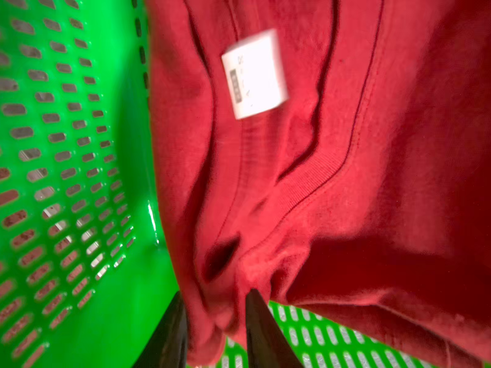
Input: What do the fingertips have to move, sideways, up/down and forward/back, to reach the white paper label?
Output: right by 0.013 meters / up by 0.090 meters / forward by 0.026 meters
